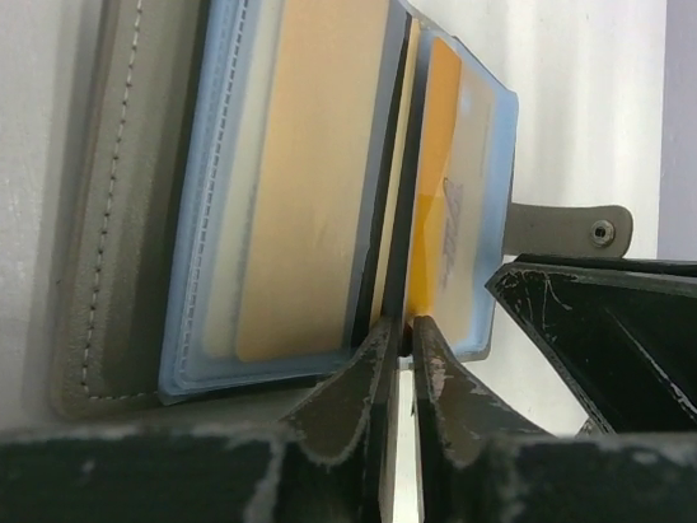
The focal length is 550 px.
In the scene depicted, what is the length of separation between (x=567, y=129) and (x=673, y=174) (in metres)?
0.39

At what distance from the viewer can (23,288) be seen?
0.275 ft

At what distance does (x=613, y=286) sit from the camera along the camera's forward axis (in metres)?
0.16

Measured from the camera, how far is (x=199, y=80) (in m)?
0.10

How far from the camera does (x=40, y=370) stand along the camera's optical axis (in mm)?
86

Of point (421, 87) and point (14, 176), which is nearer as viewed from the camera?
point (14, 176)

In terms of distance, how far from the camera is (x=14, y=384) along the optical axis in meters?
0.08

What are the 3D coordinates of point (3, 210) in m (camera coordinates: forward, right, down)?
(0.081, -0.047, -0.007)

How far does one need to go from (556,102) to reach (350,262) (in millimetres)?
174

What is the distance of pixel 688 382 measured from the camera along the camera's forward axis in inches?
5.81

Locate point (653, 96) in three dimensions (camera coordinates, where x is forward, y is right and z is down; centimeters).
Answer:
(45.9, 27.1, -14.8)

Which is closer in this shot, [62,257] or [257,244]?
[62,257]

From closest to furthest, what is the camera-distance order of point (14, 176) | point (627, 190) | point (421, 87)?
point (14, 176)
point (421, 87)
point (627, 190)

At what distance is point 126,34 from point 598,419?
15.6 centimetres

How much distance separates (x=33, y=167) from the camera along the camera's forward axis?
8.4 centimetres

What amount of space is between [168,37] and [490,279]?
4.97 inches

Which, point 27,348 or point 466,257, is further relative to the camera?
point 466,257

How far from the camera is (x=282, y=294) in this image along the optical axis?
0.388ft

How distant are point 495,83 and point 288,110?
103 millimetres

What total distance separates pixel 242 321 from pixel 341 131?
0.05 metres

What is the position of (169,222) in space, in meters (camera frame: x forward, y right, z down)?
(0.103, -0.032, -0.007)

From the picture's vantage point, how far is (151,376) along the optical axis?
0.331ft

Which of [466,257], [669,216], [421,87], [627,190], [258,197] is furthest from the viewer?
[669,216]
